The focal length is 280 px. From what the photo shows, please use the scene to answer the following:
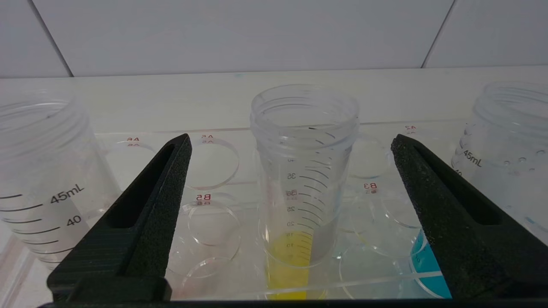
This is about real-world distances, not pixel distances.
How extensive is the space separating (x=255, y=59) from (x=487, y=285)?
41.0 centimetres

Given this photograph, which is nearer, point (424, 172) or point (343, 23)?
point (424, 172)

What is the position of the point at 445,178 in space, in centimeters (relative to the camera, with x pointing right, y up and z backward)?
(6.1, -0.9, -9.7)

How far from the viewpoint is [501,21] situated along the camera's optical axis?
15.93 inches

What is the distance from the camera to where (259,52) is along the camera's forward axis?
0.423 metres

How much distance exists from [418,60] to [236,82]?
29.7 cm

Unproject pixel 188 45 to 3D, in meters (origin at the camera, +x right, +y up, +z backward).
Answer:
(-0.123, 0.158, -0.409)

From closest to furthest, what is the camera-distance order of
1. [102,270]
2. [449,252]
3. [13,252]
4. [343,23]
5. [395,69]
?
[102,270] → [449,252] → [13,252] → [343,23] → [395,69]

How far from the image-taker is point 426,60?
449mm

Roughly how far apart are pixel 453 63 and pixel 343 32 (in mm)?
204

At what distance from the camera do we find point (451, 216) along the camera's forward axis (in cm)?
8.4

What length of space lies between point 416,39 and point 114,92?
1.510ft

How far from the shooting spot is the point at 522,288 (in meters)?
0.062

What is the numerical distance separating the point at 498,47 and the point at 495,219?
0.499 m

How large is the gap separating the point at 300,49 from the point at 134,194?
38.7cm

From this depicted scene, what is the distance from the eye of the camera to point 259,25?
1.292 feet

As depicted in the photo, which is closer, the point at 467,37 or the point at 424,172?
the point at 424,172

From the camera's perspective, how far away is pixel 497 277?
0.215 feet

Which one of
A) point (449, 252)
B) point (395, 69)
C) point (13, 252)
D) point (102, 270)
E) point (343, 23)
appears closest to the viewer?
point (102, 270)

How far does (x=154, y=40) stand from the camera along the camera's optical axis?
15.76 inches

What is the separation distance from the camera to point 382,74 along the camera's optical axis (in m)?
0.445

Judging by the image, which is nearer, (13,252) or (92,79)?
(13,252)

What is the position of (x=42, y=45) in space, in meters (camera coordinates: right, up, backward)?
(-0.331, 0.154, -0.395)
